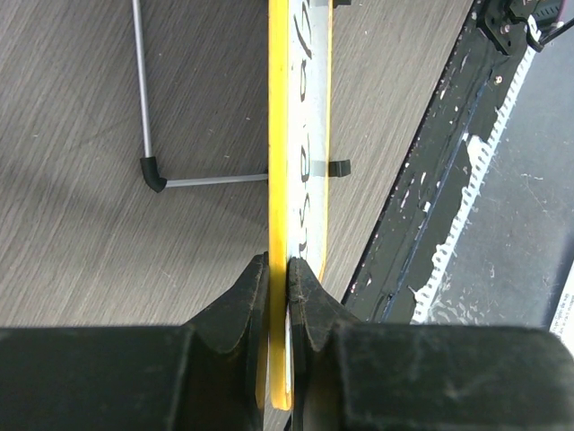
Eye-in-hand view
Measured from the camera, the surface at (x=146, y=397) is 0.033 m away.
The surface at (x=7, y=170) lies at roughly 0.233 m from the camera.
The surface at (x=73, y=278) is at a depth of 0.261 m.
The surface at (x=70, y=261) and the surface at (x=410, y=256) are 0.331 m apart.
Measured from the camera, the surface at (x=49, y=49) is 0.234 m away.
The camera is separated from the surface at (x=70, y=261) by 0.258 m.
